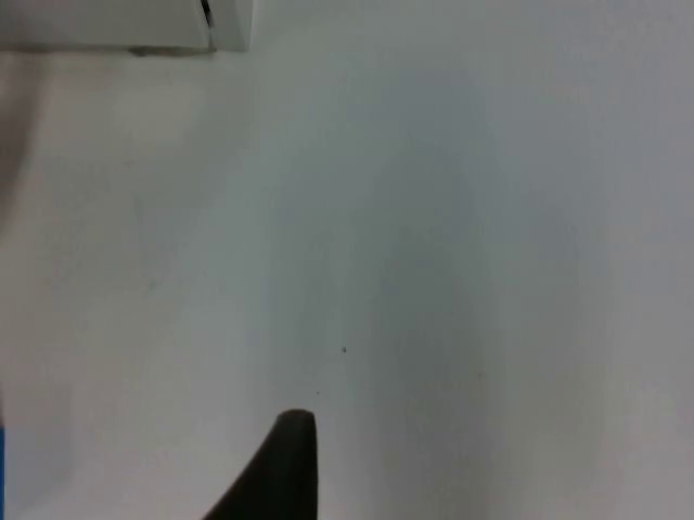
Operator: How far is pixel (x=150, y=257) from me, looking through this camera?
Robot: 37.9 cm
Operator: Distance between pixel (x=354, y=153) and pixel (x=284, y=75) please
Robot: 6.9 cm
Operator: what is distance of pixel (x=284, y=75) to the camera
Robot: 41.3 cm
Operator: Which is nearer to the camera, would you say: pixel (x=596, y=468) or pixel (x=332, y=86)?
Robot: pixel (x=596, y=468)
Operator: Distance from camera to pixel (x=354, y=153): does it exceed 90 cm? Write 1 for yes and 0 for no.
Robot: 0
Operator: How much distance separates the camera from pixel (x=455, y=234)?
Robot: 38.4 cm
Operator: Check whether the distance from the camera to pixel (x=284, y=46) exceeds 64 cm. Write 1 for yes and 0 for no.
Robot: 0
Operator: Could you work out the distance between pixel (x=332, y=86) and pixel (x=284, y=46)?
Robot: 4.2 cm
